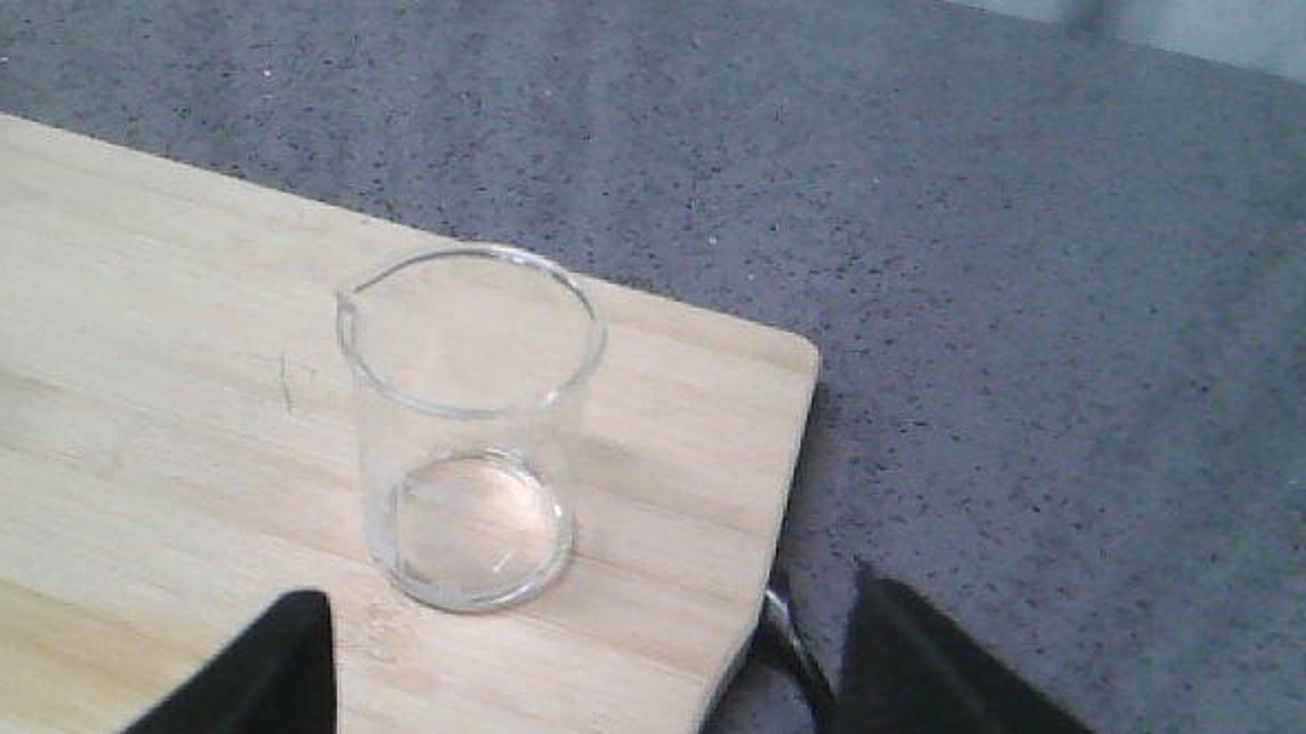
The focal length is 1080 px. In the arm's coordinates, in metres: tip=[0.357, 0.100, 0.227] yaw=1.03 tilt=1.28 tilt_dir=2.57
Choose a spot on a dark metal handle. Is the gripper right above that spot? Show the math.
Dark metal handle: pixel (797, 657)
Where the gripper would land: below the picture
Error right in the picture ≈ 0.049 m
Error up in the picture ≈ 0.072 m
Picture right, in the arm's axes = (cos(yaw), sin(yaw)) = (cos(1.03), sin(1.03)) = (0.515, 0.857)
Picture up, in the arm's axes = (-sin(yaw), cos(yaw)) = (-0.857, 0.515)
Move = error right × picture right + error up × picture up = 0.049 × (0.515, 0.857) + 0.072 × (-0.857, 0.515) = (-0.036, 0.079) m
Goal = tip + move = (0.357, 0.100) + (-0.036, 0.079) = (0.321, 0.179) m
Length of the move = √((-0.036)² + 0.079²) = 0.087 m
Lined up (within 0.02 m)? 0.087 ≥ 0.02, so no
